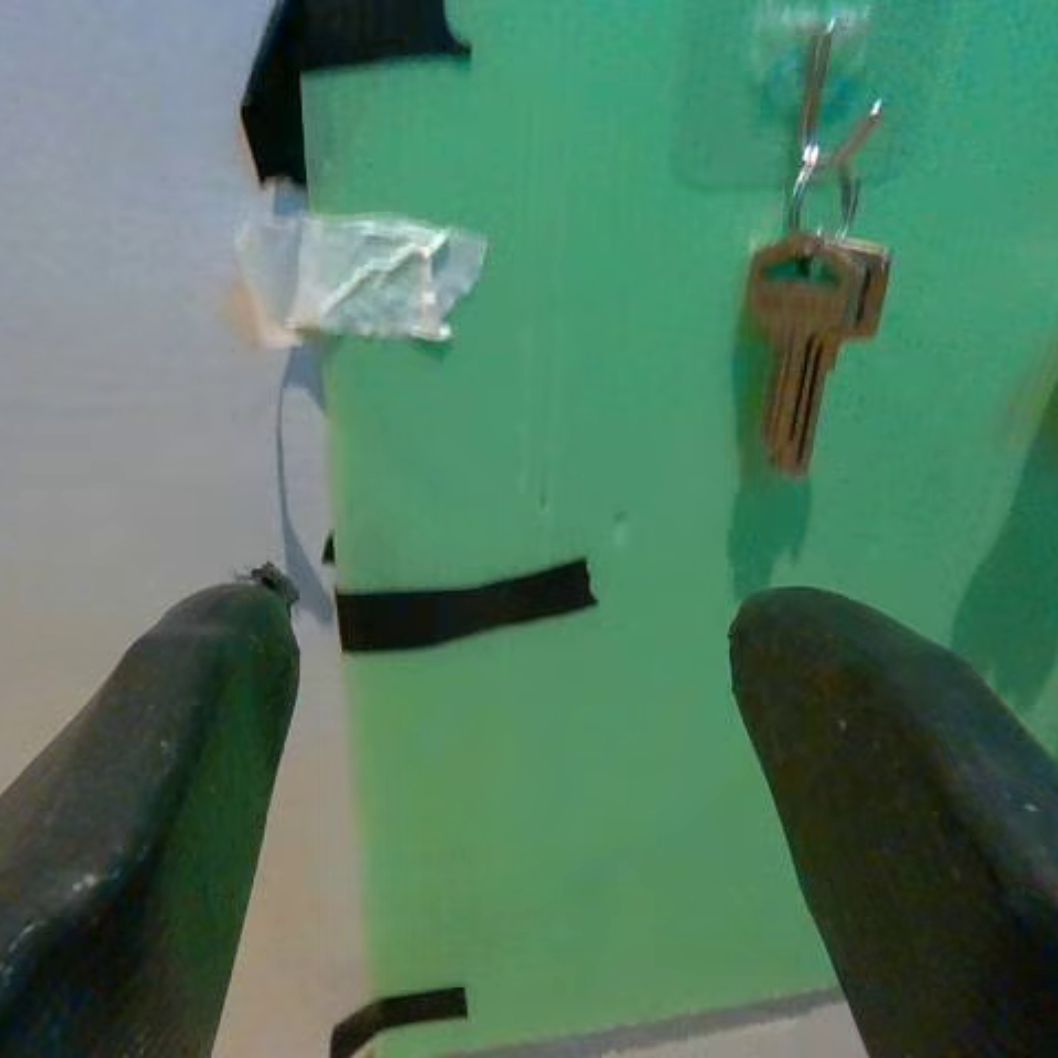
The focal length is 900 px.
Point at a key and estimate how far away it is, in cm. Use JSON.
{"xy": [803, 281], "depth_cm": 18.4}
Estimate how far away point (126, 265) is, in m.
0.175
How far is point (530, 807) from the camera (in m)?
0.252
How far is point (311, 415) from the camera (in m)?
0.192
